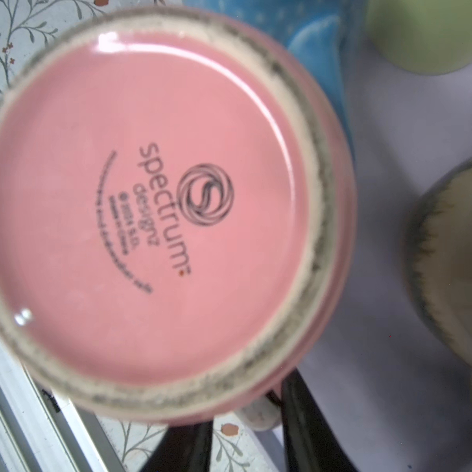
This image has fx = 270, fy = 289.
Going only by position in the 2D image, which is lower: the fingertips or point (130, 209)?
the fingertips

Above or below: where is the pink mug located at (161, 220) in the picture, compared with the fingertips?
above

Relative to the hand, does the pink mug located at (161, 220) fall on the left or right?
left

